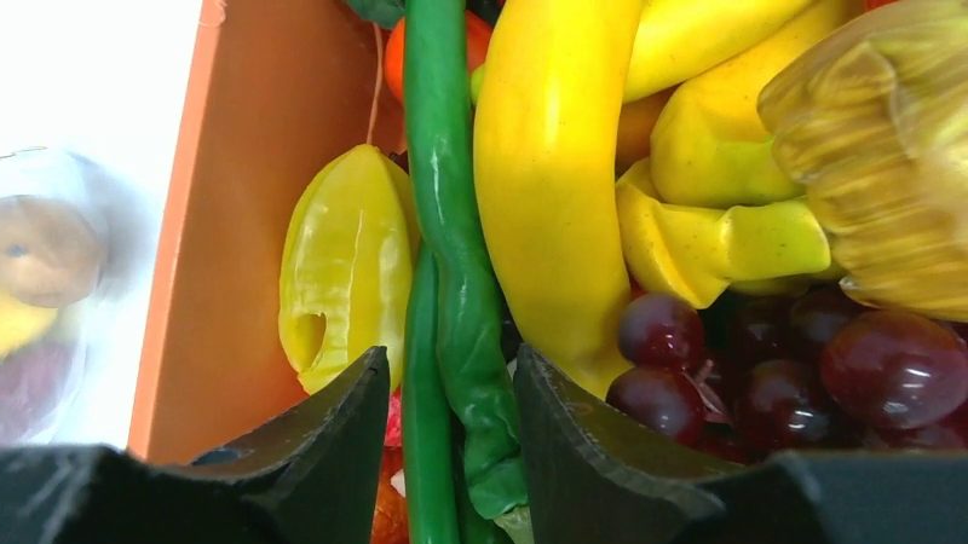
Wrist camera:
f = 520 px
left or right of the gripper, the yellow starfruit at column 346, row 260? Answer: Left, that's it.
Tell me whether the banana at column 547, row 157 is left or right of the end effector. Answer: Right, that's it.
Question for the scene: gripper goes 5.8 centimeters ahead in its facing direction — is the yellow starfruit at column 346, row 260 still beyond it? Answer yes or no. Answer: no
